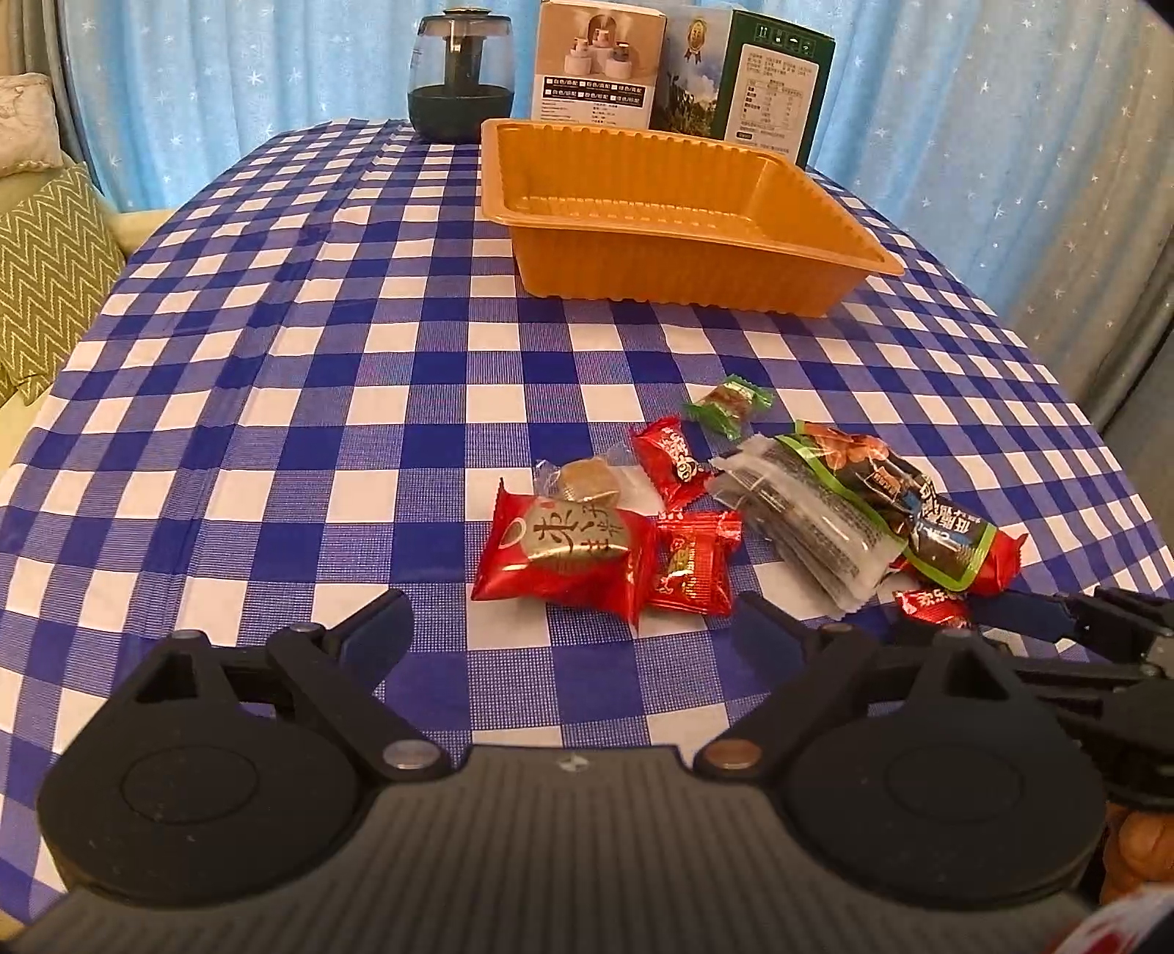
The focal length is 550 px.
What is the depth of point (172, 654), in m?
0.073
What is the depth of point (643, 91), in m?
0.500
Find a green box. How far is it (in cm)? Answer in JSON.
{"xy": [743, 78], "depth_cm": 42.7}
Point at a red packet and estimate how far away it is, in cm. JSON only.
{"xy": [560, 551], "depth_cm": 17.2}
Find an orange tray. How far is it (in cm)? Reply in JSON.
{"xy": [621, 233], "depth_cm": 27.7}
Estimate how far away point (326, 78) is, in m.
0.734
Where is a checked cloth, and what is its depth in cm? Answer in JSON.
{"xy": [287, 422], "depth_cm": 23.5}
